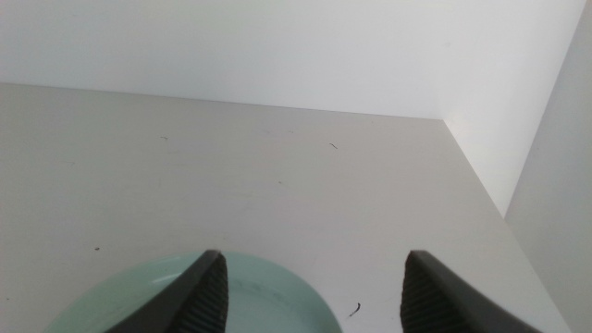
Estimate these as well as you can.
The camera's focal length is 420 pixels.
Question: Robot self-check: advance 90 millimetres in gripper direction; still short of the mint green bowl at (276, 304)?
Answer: Yes

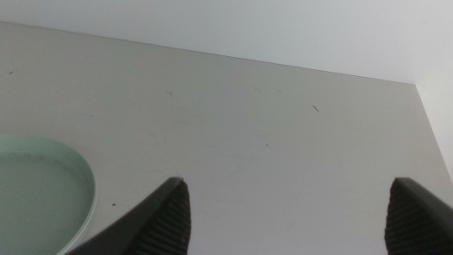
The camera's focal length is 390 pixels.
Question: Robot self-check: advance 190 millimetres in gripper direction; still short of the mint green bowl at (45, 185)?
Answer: Yes

